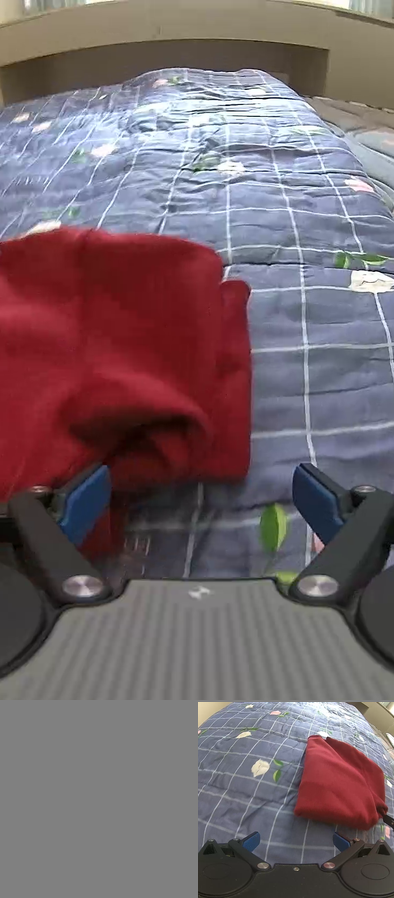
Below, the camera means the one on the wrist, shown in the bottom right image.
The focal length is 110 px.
[request] Please report the distance between the lens and the point at (295, 784). (in inches)
[reply] 10.4 in
[request] Any idea how far the point at (381, 812) is from the point at (283, 805)? (in inches)
[reply] 10.1 in
[request] depth from camera for the garment seen at (338, 783)
(in inches)
[reply] 8.9 in
[request] How far is the garment seen at (338, 783) to the point at (318, 712)? (in inches)
[reply] 21.0 in
[request] Compute the depth of the point at (318, 712) in camera coordinates. (in inches)
[reply] 19.1 in
[request] Distance from camera to the point at (261, 807): does it exceed 20 in? Write 1 for yes and 0 for no.
[reply] 0
